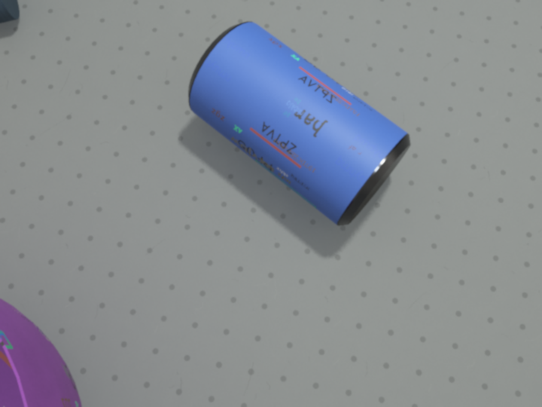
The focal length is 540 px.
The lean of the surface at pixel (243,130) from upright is 29 deg.
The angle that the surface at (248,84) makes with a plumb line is 70 deg.
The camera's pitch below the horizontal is 73 deg.
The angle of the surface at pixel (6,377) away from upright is 90 deg.
